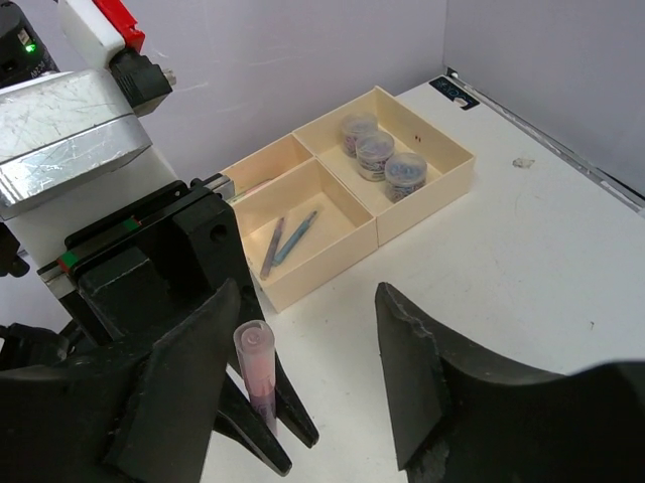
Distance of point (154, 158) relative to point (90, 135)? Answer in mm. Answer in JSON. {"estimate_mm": 51}
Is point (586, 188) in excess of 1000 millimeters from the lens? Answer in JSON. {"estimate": false}
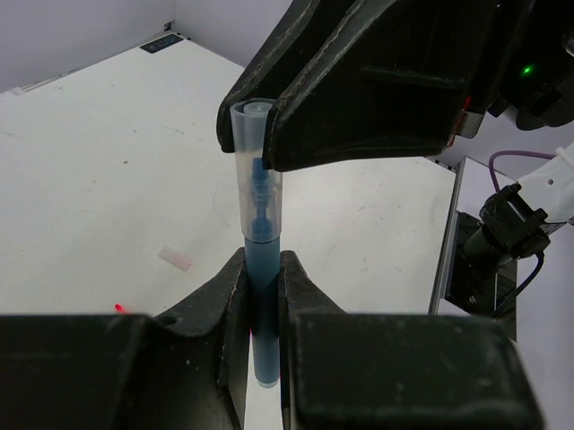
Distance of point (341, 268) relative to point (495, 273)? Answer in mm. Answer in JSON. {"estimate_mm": 254}
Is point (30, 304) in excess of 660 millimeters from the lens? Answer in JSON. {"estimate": false}
